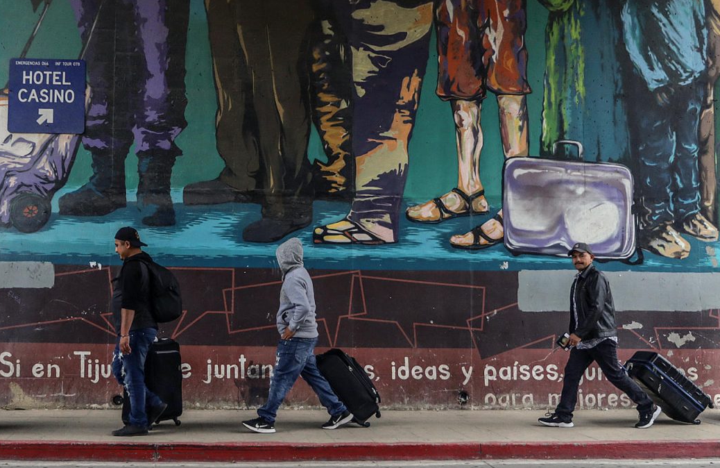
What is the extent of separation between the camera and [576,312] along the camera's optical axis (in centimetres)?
1077

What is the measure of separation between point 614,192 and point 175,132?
5590 mm

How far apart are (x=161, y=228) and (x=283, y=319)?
2.49 metres

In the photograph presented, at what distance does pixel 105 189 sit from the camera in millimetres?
11761

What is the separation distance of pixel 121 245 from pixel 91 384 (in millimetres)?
2569

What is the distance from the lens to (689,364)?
12.4m

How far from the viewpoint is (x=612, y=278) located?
40.6 feet

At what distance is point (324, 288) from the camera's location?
12.0 m

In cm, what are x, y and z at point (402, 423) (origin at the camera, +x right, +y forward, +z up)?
(48, 1098, -212)

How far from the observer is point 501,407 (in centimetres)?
1215

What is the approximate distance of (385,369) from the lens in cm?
1197

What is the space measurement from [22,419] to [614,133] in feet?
25.8

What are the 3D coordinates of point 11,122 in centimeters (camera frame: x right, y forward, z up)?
(-411, 1163, 132)

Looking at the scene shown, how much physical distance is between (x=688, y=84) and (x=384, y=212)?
14.4ft

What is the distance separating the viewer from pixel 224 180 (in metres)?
11.9

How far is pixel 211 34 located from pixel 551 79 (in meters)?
4.33

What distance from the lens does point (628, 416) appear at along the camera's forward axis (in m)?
11.8

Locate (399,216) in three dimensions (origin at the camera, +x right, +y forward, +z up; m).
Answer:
(0.49, 12.11, 0.21)

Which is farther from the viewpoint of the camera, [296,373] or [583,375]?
[583,375]

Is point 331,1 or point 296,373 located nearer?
point 296,373
